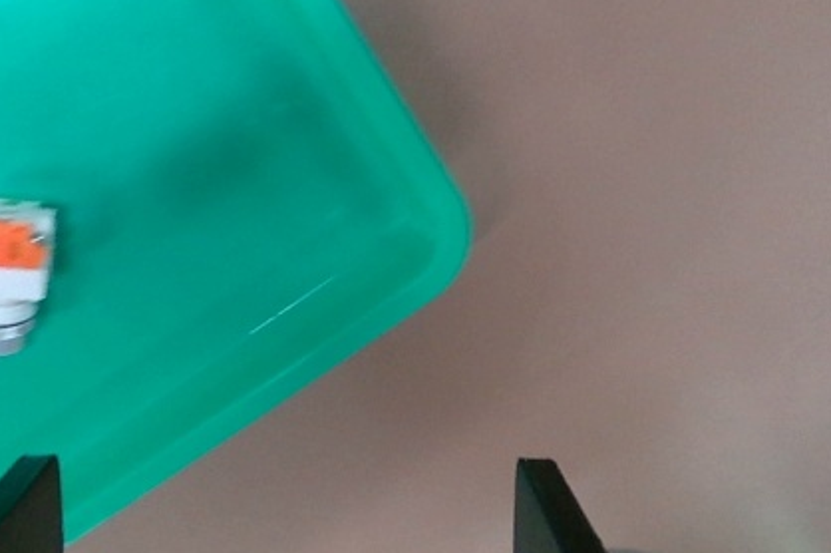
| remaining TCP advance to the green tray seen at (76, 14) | 0.164 m |
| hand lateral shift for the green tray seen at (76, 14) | left 0.099 m |
